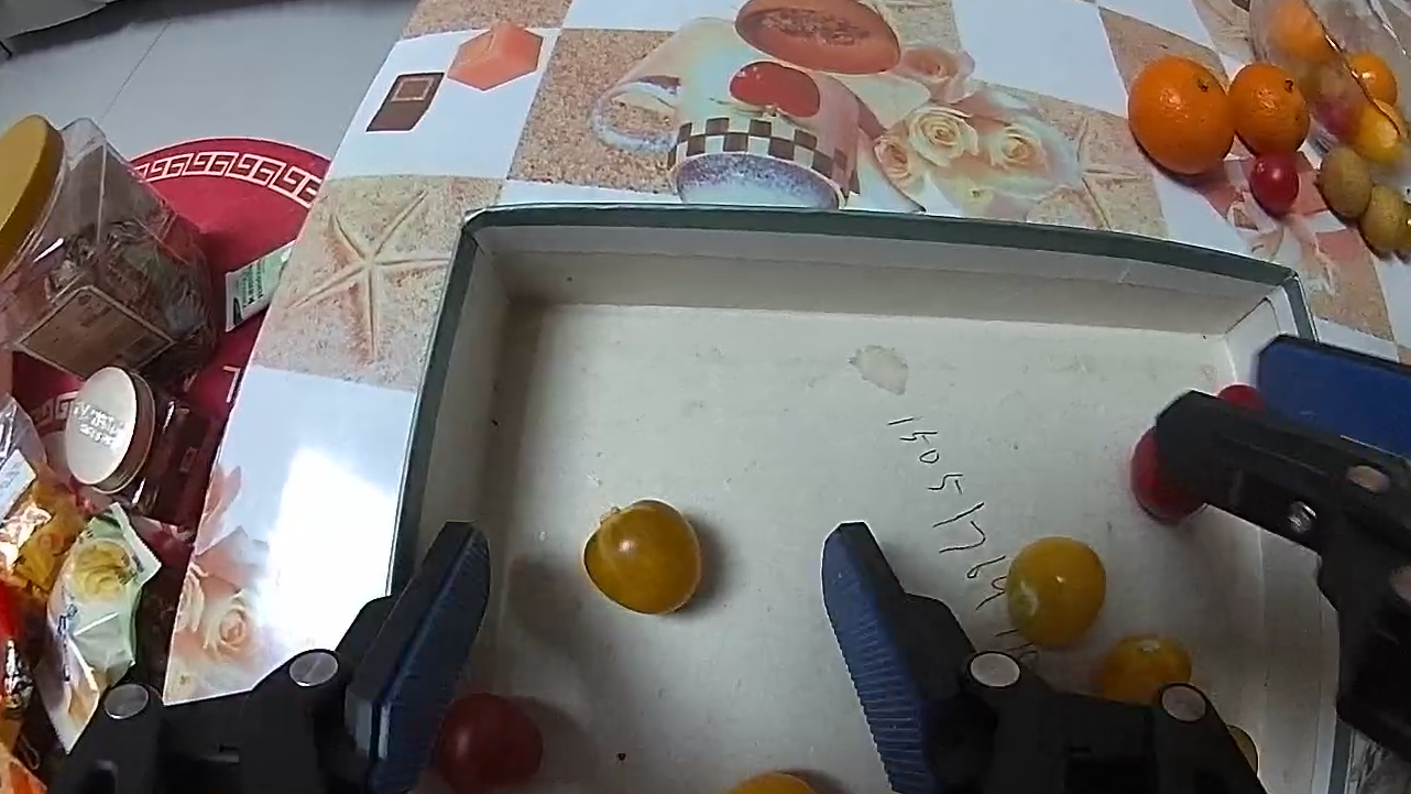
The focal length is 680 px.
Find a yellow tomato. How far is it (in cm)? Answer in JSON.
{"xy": [642, 556], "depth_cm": 12.1}
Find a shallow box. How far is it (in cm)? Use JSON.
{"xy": [868, 235], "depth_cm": 13.2}
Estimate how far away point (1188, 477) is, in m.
0.101
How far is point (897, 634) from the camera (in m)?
0.083
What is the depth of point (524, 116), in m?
0.189
